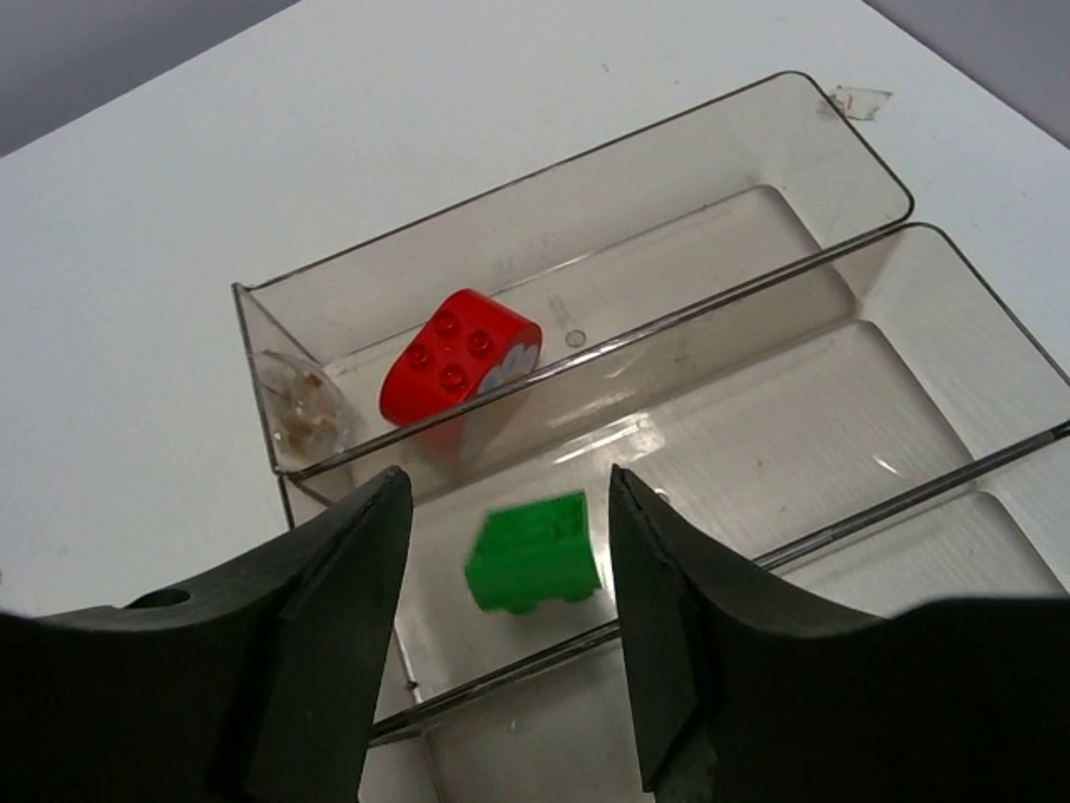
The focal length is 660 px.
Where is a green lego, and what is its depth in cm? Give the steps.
Location: (529, 559)
Opposite edges: (465, 571), (588, 544)
Size in pixels = sqrt((588 - 465)^2 + (571 - 544)^2) = 126 px
Actual size: about 3.9 cm
Depth = focal length * actual size / size in pixels = 660 * 3.9 / 126 = 20.4 cm
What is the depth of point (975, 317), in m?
0.208
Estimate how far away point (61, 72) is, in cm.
39.2
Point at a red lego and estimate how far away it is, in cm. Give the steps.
Location: (473, 347)
Opposite edges: (385, 380), (524, 318)
Size in pixels = sqrt((524 - 385)^2 + (380 - 318)^2) = 152 px
Actual size: about 5.6 cm
Depth = focal length * actual size / size in pixels = 660 * 5.6 / 152 = 24.3 cm
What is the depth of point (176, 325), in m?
0.314
